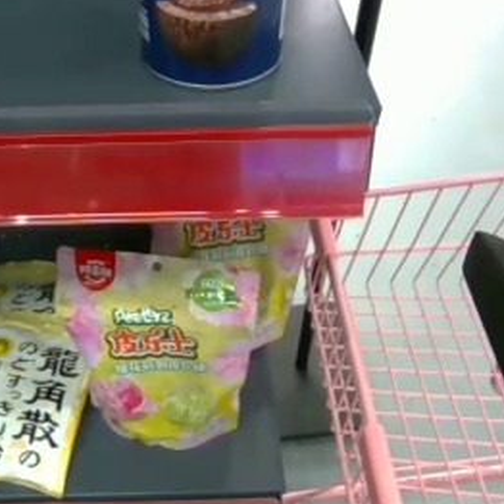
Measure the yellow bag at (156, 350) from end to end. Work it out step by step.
True size ≈ 15.5 cm
Edges: (74, 342), (246, 360)
Size in the image = √((246 - 74)² + (360 - 342)²) = 173 px
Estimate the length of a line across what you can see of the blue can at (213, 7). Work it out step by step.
True size ≈ 6.0 cm
Edges: (141, 7), (283, 7)
Size in the image = 283 - 141 = 142 px
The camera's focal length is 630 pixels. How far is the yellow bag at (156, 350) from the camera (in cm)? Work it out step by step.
Depth = focal length · true size / size in the image = 630 · 15.5 / 173 = 56.4 cm
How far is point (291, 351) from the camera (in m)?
1.254
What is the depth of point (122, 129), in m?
0.264
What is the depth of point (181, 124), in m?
0.265
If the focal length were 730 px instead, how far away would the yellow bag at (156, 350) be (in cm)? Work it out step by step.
Depth = focal length · true size / size in the image = 730 · 15.5 / 173 = 65.4 cm
